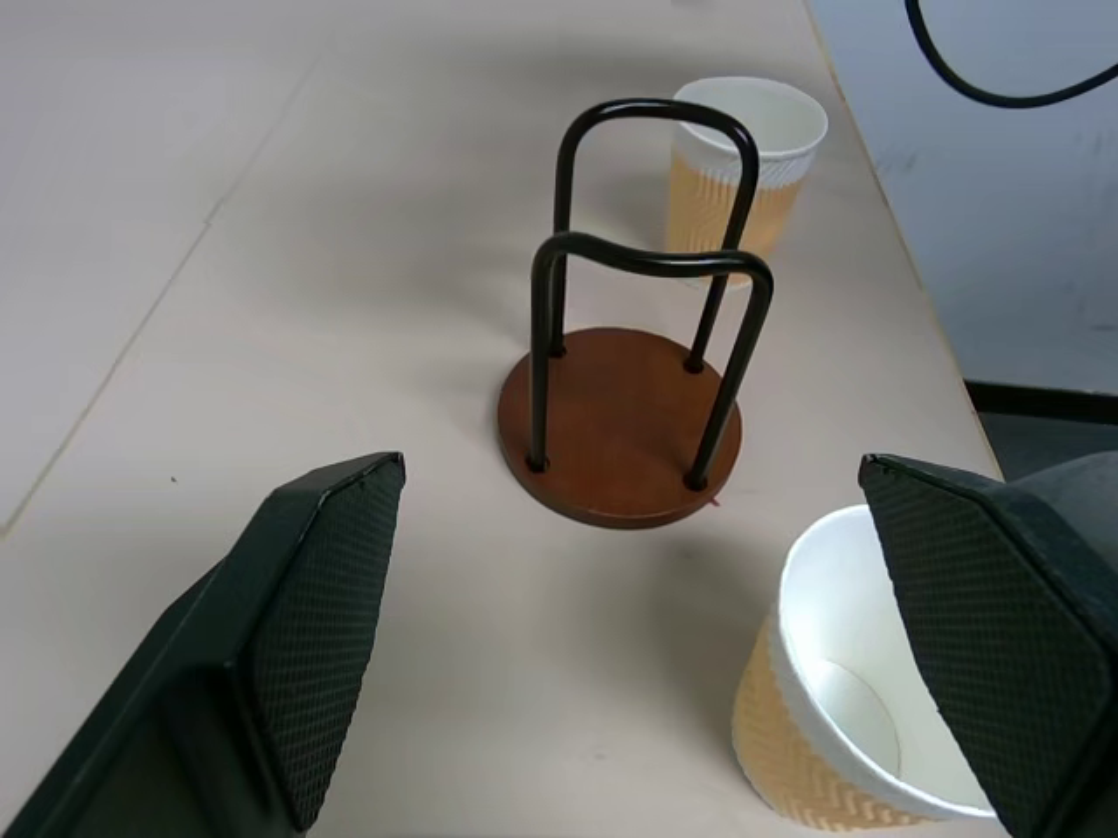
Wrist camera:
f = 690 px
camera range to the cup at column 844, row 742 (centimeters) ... 14.3
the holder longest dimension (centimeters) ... 15.4
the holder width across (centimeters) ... 7.0
